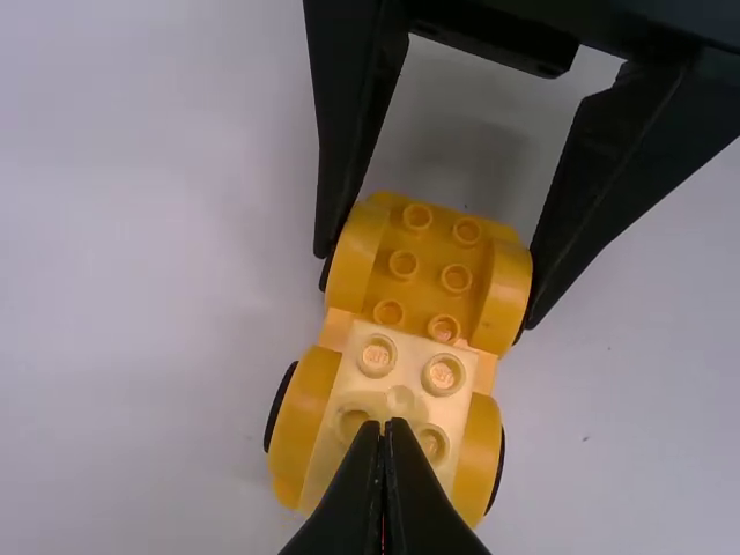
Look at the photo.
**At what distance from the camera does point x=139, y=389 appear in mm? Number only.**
139

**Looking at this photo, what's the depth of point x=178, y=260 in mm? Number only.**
152

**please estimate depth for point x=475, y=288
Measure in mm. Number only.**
130

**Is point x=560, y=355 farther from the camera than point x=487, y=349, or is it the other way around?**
point x=560, y=355

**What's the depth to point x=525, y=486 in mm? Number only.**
136

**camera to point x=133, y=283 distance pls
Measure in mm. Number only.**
149

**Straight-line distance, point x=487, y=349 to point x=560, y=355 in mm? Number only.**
39

